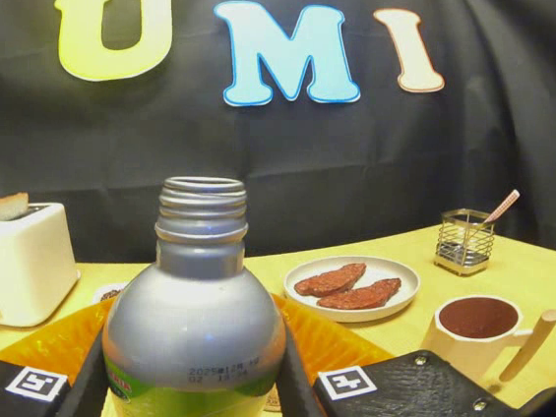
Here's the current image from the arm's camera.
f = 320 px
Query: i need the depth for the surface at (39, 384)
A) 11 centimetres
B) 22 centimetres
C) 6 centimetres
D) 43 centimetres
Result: C)
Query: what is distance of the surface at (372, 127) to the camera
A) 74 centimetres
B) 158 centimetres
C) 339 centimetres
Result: A)
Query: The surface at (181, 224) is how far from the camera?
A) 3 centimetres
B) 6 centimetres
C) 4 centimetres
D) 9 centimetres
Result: D)
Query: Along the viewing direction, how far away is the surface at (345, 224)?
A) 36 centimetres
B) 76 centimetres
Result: B)
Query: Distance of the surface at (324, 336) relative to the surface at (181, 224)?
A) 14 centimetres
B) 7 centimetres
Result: B)
